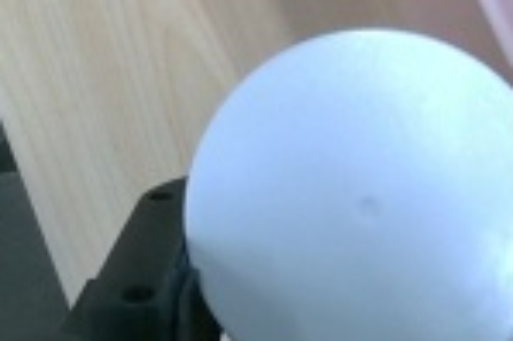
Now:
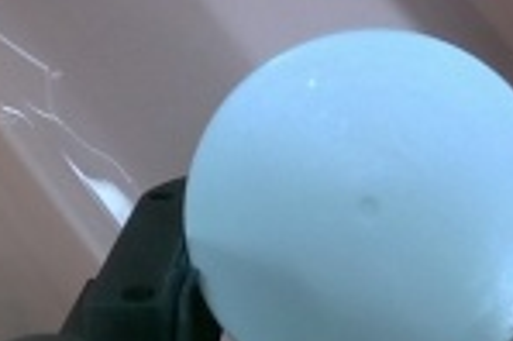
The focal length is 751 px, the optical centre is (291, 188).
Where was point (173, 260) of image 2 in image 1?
on the gripper
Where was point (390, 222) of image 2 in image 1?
moved
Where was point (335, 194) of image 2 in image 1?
moved
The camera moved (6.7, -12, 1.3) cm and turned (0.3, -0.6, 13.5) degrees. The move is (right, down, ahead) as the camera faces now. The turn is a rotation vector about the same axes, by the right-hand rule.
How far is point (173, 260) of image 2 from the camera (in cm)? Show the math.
In image 1: it moves with the camera, so can't triangulate
Estimated depth: about 8.2 cm
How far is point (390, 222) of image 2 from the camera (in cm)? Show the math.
In image 1: it moved, so can't triangulate
Estimated depth: about 8.2 cm
